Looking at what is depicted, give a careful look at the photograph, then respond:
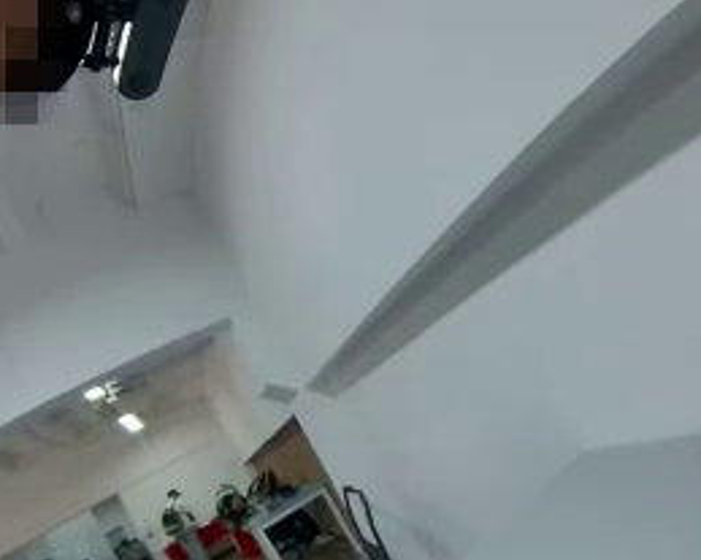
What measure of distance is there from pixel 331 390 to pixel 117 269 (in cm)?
133.7

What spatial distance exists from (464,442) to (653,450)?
721mm

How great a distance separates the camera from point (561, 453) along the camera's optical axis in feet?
3.23

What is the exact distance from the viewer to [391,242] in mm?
1092

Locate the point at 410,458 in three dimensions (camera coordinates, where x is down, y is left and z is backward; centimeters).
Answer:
(80.2, -28.2, -173.5)

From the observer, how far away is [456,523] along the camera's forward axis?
5.086ft

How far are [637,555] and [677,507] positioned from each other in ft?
0.41

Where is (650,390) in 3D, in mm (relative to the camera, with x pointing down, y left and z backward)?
(190, -636, -733)

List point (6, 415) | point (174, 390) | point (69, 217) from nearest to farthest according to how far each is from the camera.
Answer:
point (6, 415)
point (69, 217)
point (174, 390)

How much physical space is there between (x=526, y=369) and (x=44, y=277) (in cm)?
227.1

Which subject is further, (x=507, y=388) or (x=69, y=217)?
(x=69, y=217)

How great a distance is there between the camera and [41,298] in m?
1.86

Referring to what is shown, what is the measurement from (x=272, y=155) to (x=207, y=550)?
468.6 cm

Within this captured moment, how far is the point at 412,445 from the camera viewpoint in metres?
1.67

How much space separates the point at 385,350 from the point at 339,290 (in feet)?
1.13

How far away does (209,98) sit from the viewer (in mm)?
1774

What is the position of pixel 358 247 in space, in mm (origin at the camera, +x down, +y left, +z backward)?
(-95, -23, -1229)

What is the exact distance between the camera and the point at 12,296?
181.0 centimetres

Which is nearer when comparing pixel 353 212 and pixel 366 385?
pixel 353 212

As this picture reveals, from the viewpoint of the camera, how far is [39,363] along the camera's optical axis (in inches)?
66.36

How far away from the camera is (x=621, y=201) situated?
70.6 cm

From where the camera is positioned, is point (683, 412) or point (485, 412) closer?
point (683, 412)

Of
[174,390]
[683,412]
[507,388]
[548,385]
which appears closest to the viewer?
[683,412]
